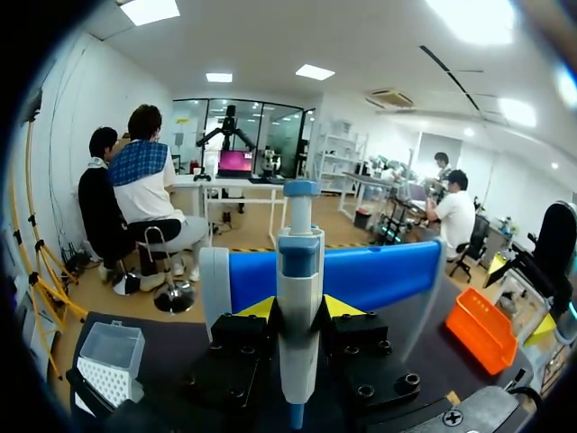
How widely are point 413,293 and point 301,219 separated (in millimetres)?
204

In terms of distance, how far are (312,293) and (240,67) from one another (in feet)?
13.682

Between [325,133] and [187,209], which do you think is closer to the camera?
[187,209]

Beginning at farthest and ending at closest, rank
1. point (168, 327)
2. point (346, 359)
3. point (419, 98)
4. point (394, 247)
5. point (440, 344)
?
point (419, 98)
point (440, 344)
point (168, 327)
point (394, 247)
point (346, 359)

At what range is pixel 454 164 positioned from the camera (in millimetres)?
3768

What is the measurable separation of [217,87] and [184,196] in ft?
10.565

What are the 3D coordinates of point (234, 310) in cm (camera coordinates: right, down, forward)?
(-4.7, 6.4, 12.8)

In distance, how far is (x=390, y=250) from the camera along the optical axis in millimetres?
178

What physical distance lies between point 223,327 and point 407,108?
5.037m

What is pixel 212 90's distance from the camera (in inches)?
156.67

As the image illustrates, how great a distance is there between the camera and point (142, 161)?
2.211 feet

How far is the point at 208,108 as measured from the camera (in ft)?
13.811

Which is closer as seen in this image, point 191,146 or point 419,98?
point 419,98

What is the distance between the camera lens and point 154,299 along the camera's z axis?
3.553ft

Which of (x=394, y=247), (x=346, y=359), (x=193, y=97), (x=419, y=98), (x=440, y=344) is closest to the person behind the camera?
(x=346, y=359)

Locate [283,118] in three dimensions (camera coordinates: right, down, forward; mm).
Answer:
(-409, -3183, 5072)

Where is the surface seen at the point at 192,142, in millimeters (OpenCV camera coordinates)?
(-2944, -2318, 4444)

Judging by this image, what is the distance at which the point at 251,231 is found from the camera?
7.803ft

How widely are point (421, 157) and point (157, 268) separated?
6.722 metres

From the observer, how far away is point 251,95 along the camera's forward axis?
4.422 m

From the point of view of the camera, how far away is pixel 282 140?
536.3 centimetres

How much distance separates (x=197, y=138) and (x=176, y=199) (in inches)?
99.85

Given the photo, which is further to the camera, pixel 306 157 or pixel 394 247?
pixel 306 157
